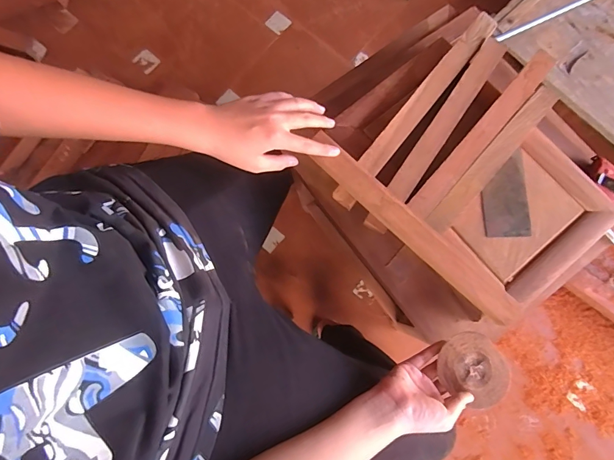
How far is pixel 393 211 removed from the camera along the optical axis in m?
0.48

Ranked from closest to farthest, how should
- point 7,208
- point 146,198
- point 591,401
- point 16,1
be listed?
point 7,208 → point 146,198 → point 591,401 → point 16,1

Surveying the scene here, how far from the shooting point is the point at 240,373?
41.2 cm

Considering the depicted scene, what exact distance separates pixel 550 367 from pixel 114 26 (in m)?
1.63

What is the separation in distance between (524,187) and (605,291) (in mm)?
682

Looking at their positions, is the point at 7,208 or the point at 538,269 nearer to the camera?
the point at 7,208

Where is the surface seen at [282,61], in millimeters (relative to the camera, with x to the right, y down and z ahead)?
(-78, -552, 1258)

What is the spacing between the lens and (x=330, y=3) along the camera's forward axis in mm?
1244

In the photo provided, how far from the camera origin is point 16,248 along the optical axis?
26.6 centimetres

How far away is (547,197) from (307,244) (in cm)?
66.3

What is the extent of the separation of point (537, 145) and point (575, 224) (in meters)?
0.12

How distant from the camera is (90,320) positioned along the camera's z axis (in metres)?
0.29

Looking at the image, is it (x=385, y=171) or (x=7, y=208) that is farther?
(x=385, y=171)

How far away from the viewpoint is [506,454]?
971 mm

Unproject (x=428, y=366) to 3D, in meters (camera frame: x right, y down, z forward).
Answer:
(0.167, 0.185, 0.522)

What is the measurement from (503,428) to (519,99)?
868 millimetres

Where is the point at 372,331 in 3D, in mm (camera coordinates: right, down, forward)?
(177, 269, 1026)

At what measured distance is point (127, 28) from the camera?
4.078 feet

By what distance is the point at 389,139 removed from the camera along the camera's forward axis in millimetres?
535

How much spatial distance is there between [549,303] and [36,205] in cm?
116.7

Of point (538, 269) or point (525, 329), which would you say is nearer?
point (538, 269)

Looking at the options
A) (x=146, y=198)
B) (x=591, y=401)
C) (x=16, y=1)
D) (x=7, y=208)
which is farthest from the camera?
(x=16, y=1)

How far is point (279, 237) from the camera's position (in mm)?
1103
